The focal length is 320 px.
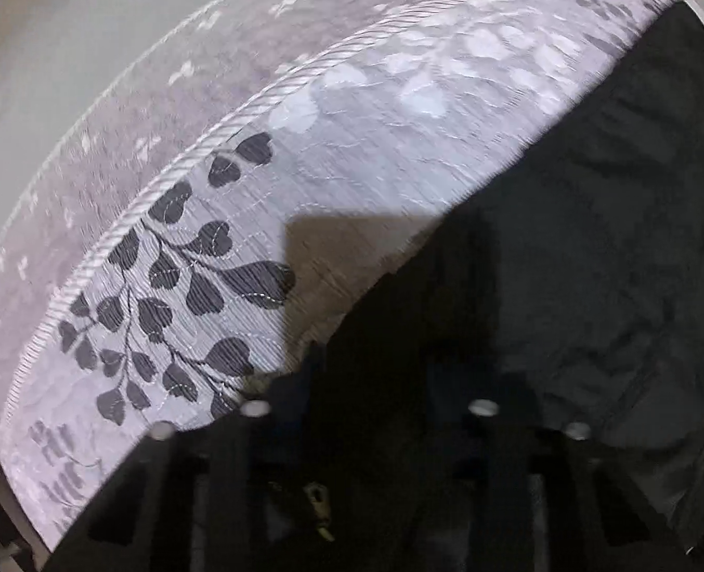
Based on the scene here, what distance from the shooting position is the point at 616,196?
0.14 metres

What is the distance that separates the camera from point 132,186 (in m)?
0.17

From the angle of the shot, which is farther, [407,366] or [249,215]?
[249,215]

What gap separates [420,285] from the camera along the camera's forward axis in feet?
0.47

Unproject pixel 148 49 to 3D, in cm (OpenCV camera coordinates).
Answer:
(-19.7, -21.8, 19.3)

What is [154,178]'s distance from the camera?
0.569 feet

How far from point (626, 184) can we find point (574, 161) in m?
0.04

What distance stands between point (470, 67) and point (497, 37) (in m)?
0.05

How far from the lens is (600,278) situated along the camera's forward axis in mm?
133

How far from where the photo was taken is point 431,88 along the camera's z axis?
0.535 feet

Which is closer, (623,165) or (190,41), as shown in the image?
(623,165)

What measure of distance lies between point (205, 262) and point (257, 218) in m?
0.04

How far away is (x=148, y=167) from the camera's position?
17.6 centimetres

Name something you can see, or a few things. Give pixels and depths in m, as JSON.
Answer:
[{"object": "leaf-patterned bedspread", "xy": [368, 150], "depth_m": 0.162}, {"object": "pants", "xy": [601, 242], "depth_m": 0.136}]

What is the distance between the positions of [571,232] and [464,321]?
0.08 metres

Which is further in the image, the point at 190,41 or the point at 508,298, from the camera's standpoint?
the point at 190,41

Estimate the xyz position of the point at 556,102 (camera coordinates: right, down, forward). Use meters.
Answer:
(0.133, -0.120, 0.153)

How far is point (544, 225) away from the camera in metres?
0.14
